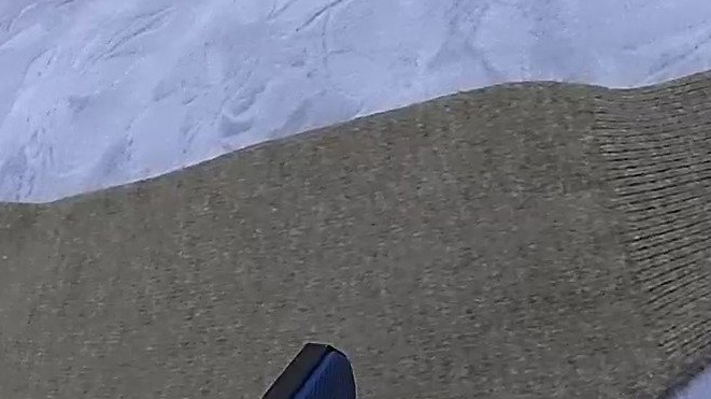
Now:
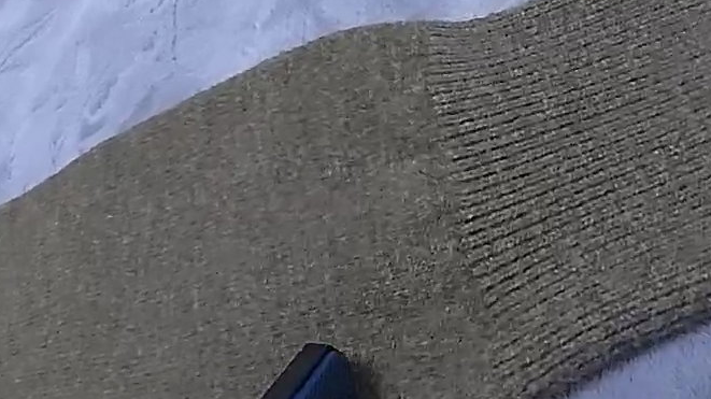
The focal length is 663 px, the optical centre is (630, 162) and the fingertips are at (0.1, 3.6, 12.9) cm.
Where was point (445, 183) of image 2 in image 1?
[616, 212]
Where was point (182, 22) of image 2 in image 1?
[331, 45]
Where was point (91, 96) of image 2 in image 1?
[232, 97]
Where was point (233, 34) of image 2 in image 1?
[391, 66]
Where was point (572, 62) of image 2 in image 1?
[708, 132]
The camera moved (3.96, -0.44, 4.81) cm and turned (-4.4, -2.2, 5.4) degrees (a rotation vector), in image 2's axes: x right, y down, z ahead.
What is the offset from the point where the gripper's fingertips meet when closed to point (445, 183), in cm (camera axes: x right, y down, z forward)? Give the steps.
Match in image 1: (616, 212)
Lens distortion: small
Corrected for the turn = (616, 212) rotated by (4.4, 2.2, -5.4) degrees = (644, 161)
Disparity in x = 644 - 445 = 199 px
Pixels from centre = 644 - 630 = 14 px
Depth = (focal length · move right - pixels from centre · move ahead) / disparity = (663 · 3.96 - 14 · 4.81) / 199 = (2625.48 - 67.34) / 199 = 2558.14 / 199 = 12.9 cm
Right of the camera = (x - centre x) · depth / focal length = (445 - 630) · 12.9 / 663 = -3.6 cm
Down from the camera = (y - centre y) · depth / focal length = (183 - 162) · 12.9 / 663 = 0.4 cm
From the fingertips = (right, down, depth) - fingertips = (-3.6, 0.4, 12.9) - (0.1, 3.6, 12.9) = (-3.7, -3.2, 0.0) cm
Would the fingertips close on that exact spot? no
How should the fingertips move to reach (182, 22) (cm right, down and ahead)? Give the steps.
Match in image 1: (331, 45)
Lens distortion: too large to triangulate
Depth by eye ≈ 16.9 cm
Right of the camera ≈ -14.0 cm
Down from the camera ≈ -4.4 cm
From the fingertips = (right, down, depth) - fingertips = (-14.0, -4.4, 16.9) - (0.1, 3.6, 12.9) = (-14.1, -8.0, 4.0) cm
Would the fingertips close on that exact spot? no
